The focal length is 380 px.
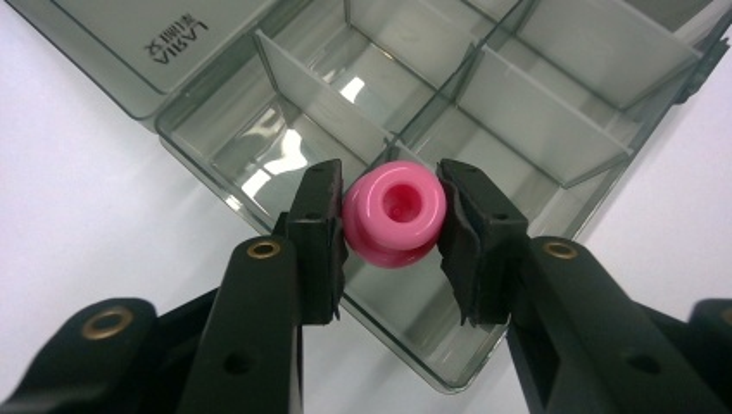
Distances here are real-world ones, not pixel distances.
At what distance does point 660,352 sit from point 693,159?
168 mm

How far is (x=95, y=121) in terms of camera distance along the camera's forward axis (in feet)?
0.538

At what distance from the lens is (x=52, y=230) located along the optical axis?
15.3 cm

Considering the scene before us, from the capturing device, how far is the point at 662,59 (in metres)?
0.141

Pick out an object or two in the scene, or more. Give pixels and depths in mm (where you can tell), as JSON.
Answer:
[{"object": "compartment box", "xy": [448, 111]}, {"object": "pink spool", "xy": [394, 214], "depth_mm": 95}]

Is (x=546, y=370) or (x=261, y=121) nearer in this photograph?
(x=546, y=370)

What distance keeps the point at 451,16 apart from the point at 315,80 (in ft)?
0.307

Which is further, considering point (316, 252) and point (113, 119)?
point (113, 119)

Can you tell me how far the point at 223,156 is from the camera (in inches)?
6.34

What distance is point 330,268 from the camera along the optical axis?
0.078 meters

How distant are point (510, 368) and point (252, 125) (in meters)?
0.147

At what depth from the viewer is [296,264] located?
0.069 meters

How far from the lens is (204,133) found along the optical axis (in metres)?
0.161

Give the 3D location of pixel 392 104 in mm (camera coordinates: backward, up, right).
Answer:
(-169, 46, 13)

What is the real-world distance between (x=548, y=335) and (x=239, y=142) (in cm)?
14.1

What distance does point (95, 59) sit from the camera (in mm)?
154

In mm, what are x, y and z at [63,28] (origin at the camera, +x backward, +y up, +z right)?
(-162, 78, -132)
